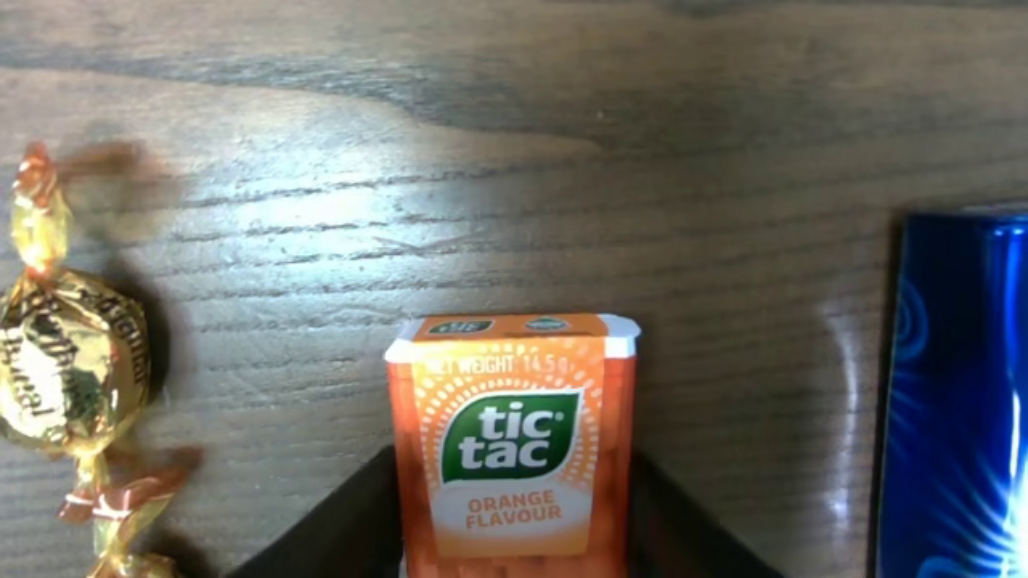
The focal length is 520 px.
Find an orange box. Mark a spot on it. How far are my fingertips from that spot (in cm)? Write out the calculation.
Where the fingertips would meet: pixel (504, 483), depth ≈ 9.6 cm
Orange box: pixel (511, 384), depth ≈ 7.6 cm
Forward = object depth - fingertip depth = 7.6 - 9.6 = -2.0 cm
Right of the fingertips ≈ 0.1 cm
Down from the fingertips ≈ -2.2 cm
Total distance = √(forward² + right² + down²) = √((-2.0)² + 0.1² + (-2.2)²) = 3.0 cm
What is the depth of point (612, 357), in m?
0.07
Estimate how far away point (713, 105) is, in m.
0.09
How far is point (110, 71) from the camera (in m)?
0.09
